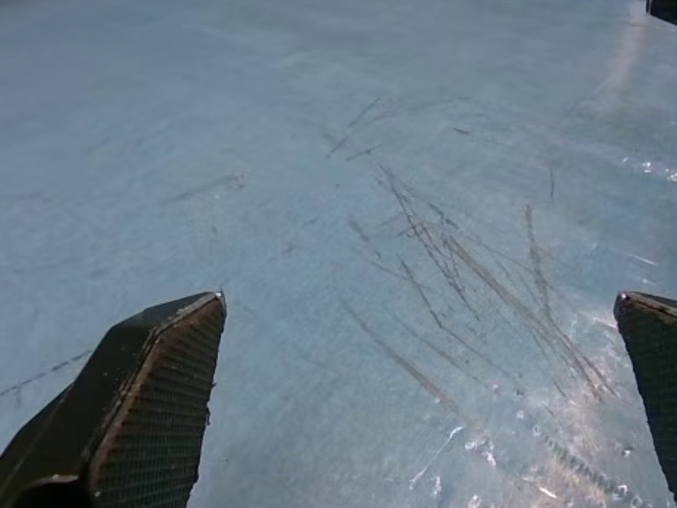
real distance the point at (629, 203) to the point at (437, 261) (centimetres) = 9.0
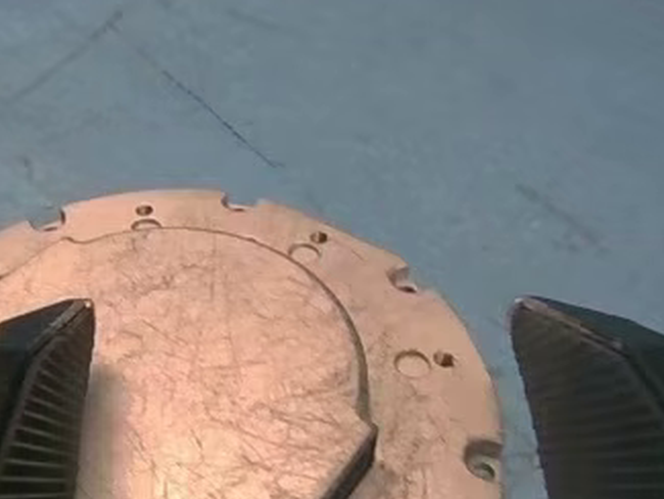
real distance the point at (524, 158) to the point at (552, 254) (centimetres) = 3.8
